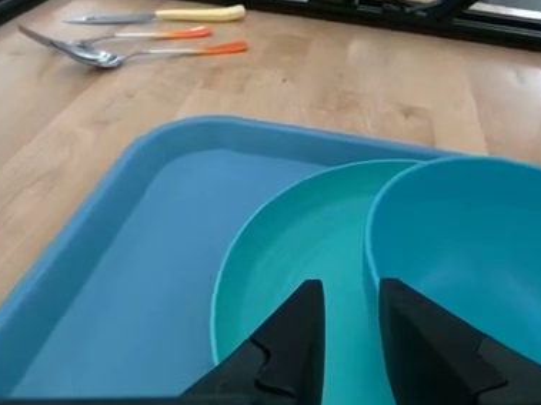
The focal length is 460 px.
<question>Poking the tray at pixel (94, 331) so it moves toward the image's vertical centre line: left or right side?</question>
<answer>left</answer>
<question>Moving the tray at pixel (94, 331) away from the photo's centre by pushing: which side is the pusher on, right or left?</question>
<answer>right</answer>
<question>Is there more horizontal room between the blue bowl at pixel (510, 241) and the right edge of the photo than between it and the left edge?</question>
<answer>no</answer>
